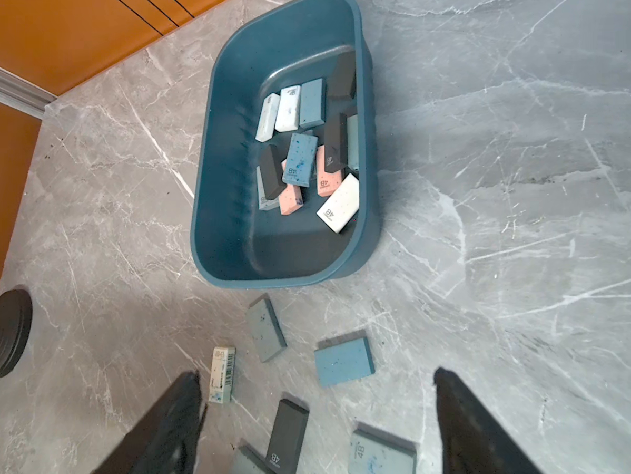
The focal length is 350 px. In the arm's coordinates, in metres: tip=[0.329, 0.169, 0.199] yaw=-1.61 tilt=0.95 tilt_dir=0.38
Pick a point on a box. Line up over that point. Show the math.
Box: at (270, 250)
Spot straight below the gripper: (450, 359)
Error right in the image ≈ -0.153 m
Error up in the image ≈ 0.085 m
Image right, in the arm's axes = (cos(yaw), sin(yaw)) = (cos(-1.61), sin(-1.61)) = (-0.039, -0.999)
Image up, in the arm's axes = (-sin(yaw), cos(yaw)) = (0.999, -0.039)
Move = error right * image right + error up * image up = -0.153 * (-0.039, -0.999) + 0.085 * (0.999, -0.039) = (0.091, 0.150) m
Goal = tip + move = (0.329, 0.169) + (0.091, 0.150) = (0.420, 0.319) m
Distance to move = sqrt(0.091^2 + 0.150^2) = 0.175 m
Lined up before moving (within 0.02 m)? 0.175 >= 0.02, so no
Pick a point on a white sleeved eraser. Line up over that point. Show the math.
White sleeved eraser: at (222, 373)
Spot straight below the gripper: (450, 359)
Error right in the image ≈ -0.195 m
Error up in the image ≈ -0.017 m
Image right, in the arm's axes = (cos(yaw), sin(yaw)) = (cos(-1.61), sin(-1.61)) = (-0.039, -0.999)
Image up, in the arm's axes = (-sin(yaw), cos(yaw)) = (0.999, -0.039)
Move = error right * image right + error up * image up = -0.195 * (-0.039, -0.999) + (-0.017) * (0.999, -0.039) = (-0.009, 0.195) m
Goal = tip + move = (0.329, 0.169) + (-0.009, 0.195) = (0.320, 0.364) m
Distance to move = sqrt((-0.009)^2 + 0.195^2) = 0.195 m
Lined up before moving (within 0.02 m)? 0.195 >= 0.02, so no
